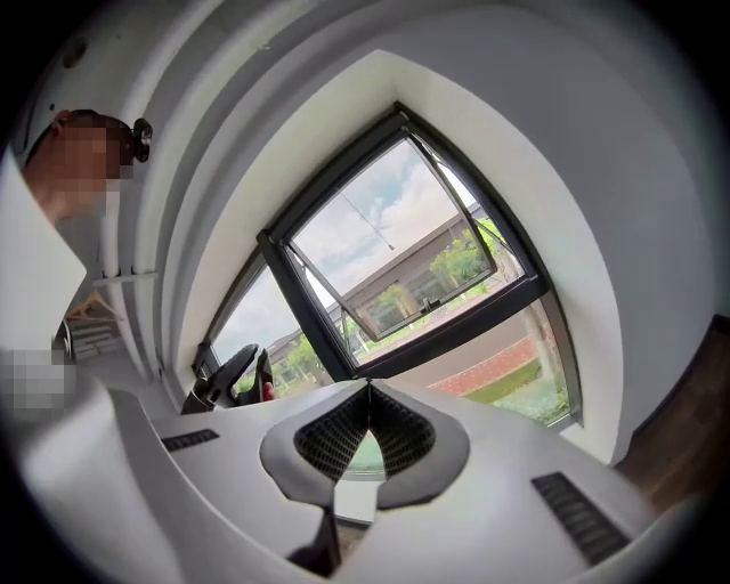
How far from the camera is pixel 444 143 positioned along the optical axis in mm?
481

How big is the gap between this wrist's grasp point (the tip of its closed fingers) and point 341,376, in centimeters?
70.9

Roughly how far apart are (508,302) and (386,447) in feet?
2.123

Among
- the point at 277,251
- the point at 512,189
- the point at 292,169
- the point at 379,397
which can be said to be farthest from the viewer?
the point at 277,251

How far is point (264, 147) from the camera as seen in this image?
0.409 m

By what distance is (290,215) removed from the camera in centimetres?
74.6

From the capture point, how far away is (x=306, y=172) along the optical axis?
63.1 cm

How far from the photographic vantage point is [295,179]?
2.068ft

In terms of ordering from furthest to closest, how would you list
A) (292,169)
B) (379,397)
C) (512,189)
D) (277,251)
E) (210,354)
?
(210,354), (277,251), (292,169), (512,189), (379,397)

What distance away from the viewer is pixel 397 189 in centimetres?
69.8

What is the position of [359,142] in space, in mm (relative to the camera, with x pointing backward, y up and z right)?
(-589, 637, -31)

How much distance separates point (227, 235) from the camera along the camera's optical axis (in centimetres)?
63.5

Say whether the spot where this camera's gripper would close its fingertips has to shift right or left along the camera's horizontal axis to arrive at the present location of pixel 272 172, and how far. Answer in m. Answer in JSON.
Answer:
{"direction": "left", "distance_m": 0.350}

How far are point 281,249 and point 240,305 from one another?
2.063ft

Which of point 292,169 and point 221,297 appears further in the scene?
point 221,297

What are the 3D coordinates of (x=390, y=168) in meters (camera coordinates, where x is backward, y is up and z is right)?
(-0.672, 0.562, 0.105)

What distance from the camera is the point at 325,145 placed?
54.9cm

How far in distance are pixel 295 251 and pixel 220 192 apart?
44.0 centimetres

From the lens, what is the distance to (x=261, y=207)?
25.28 inches

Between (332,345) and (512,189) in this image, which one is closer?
(512,189)

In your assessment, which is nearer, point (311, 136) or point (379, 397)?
point (379, 397)

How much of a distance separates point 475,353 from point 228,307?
1.606 metres

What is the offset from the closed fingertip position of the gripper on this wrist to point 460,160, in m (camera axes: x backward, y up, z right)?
(-0.372, 0.526, 0.337)

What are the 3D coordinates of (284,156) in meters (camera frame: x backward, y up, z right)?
(-0.492, 0.493, -0.298)

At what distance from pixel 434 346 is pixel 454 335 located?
86mm

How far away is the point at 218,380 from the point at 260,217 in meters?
0.763

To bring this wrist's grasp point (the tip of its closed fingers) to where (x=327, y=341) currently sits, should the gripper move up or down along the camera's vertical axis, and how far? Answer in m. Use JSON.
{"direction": "down", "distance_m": 0.163}
